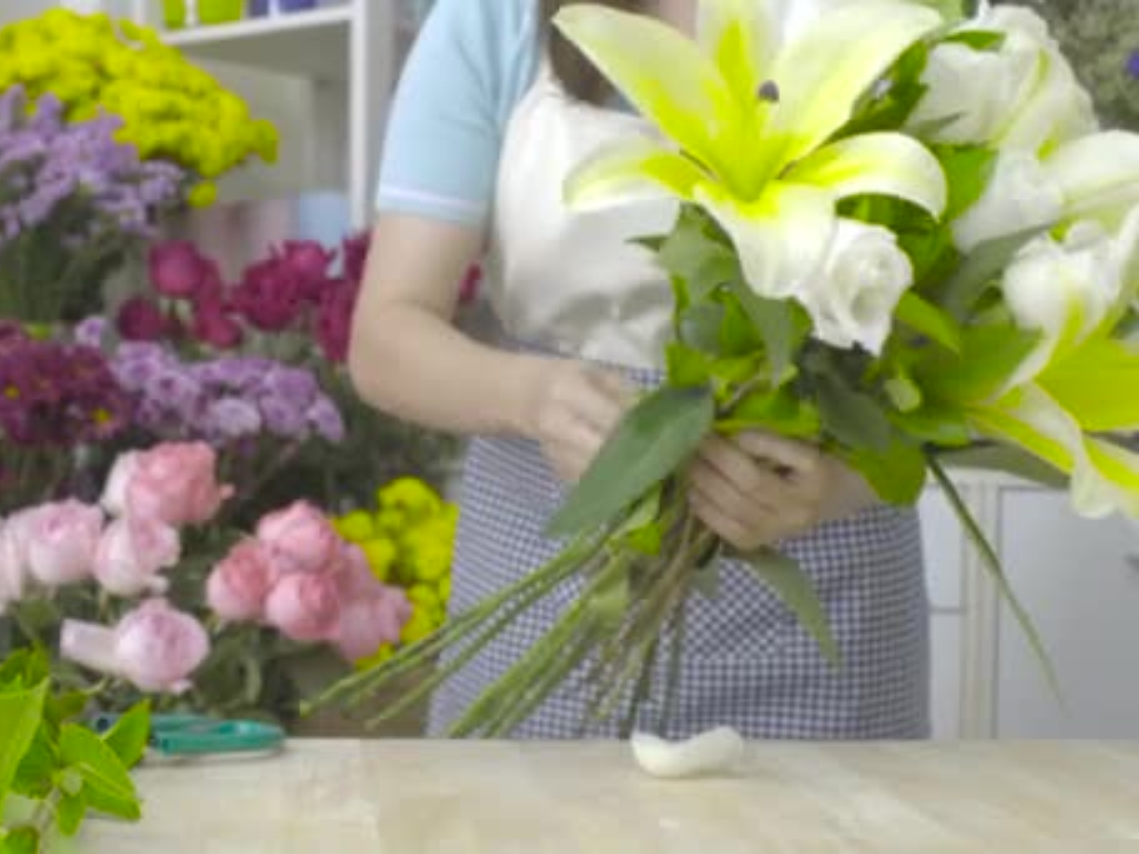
Prompt: Quick one: depth of the checkered apron @ (525,493)? A rough figure will do.
Response: 260 cm

Prompt: What's the depth to the scissors? A rough figure will do.
Response: 198 cm

